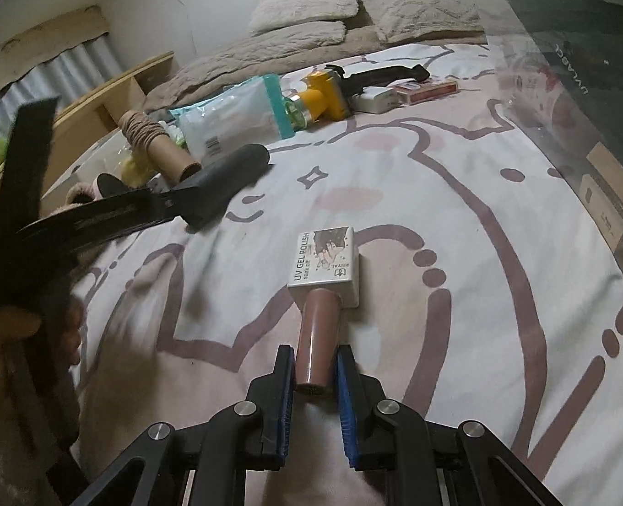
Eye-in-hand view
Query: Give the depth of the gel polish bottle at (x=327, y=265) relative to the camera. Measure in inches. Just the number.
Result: 5.1
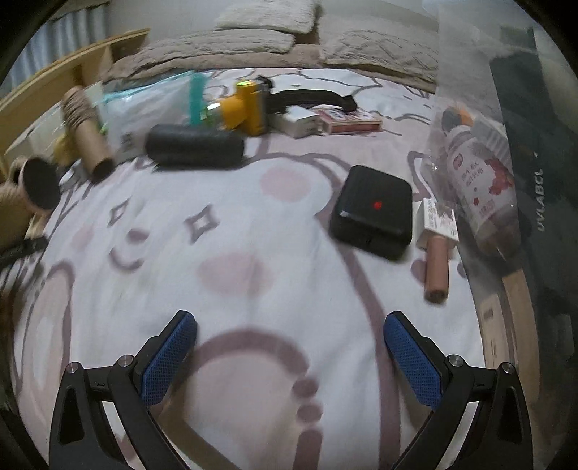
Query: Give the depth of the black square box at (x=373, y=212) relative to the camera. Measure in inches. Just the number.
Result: 5.5
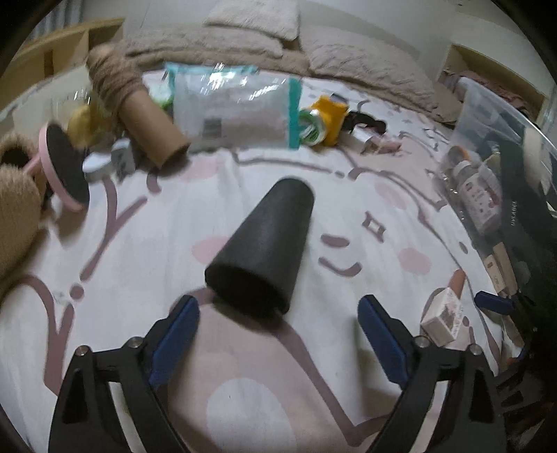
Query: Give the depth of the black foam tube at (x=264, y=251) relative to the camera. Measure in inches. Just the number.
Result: 4.0
